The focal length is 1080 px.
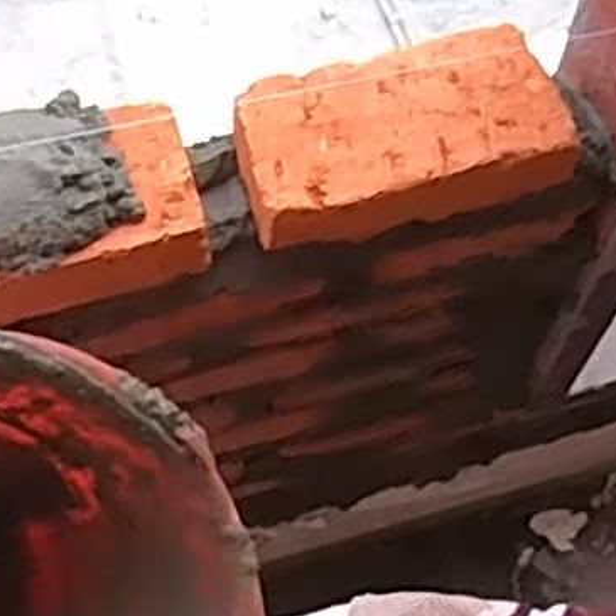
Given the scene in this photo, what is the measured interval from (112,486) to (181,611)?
70 mm

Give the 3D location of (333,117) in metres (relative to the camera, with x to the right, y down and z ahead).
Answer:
(0.015, -0.117, 0.649)

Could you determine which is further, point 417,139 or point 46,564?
point 417,139

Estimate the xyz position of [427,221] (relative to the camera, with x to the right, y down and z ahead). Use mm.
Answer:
(76, -55, 675)

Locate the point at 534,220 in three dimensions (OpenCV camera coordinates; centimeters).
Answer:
(15.3, -6.0, 71.9)

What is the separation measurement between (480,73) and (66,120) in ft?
0.833

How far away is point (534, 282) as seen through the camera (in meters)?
0.853

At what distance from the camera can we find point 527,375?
1007 millimetres

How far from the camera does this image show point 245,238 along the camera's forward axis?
66.1cm

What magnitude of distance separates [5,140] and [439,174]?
247 mm

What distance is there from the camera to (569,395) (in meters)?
1.092

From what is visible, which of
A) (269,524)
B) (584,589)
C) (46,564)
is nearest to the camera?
(46,564)

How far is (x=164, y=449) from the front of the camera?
0.483m

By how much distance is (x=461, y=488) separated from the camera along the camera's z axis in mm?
1247

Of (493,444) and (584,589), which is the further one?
(584,589)

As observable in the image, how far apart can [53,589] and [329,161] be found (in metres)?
0.278

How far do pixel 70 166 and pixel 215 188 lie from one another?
0.119 m

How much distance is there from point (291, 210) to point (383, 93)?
10.5cm

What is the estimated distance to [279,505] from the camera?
3.943ft

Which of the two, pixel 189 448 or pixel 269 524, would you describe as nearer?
pixel 189 448

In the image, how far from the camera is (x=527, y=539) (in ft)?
4.880

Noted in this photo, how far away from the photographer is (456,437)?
1197 millimetres

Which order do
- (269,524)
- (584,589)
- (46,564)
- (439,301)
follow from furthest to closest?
(584,589)
(269,524)
(439,301)
(46,564)
